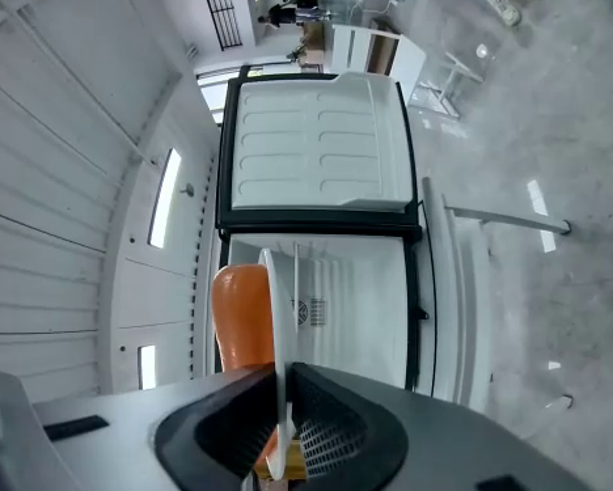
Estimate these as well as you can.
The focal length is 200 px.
(1) I'm trying to tell which is farther from the camera, the spot at [152, 102] or the spot at [239, 317]. Tell me briefly.
Solution: The spot at [152, 102] is the farther one.
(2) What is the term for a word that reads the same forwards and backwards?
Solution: A palindrome.
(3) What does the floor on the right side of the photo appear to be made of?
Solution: The floor appears to be made of polished concrete.
(4) Depth check: which is nearer the camera, the spot at [156, 173] or the spot at [341, 218]? Tell me briefly.
Solution: The spot at [341, 218], by the look of it.
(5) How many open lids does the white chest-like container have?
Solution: The container has one open lid.
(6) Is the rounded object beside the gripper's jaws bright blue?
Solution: No, it is orange.
